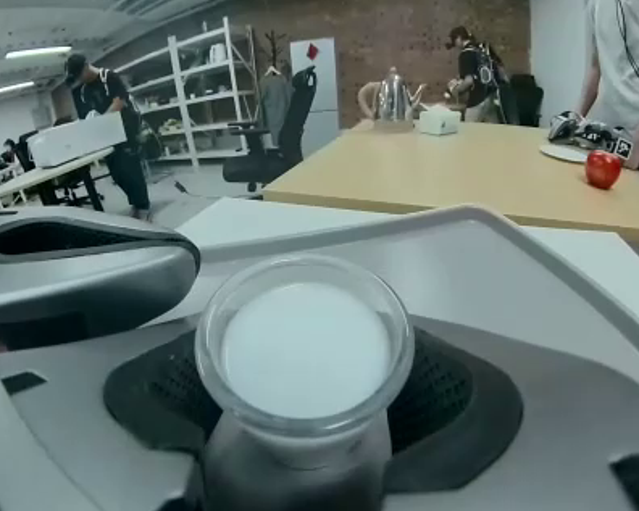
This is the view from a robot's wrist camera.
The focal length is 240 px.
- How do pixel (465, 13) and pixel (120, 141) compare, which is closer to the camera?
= pixel (120, 141)
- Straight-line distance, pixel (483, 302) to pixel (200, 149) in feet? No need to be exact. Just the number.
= 14
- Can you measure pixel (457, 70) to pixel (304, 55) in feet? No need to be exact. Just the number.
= 7
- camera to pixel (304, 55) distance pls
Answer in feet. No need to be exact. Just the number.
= 7
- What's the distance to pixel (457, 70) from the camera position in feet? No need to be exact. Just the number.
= 7
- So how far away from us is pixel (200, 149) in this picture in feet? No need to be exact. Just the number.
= 12
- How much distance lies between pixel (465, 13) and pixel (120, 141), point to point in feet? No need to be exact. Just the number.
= 13
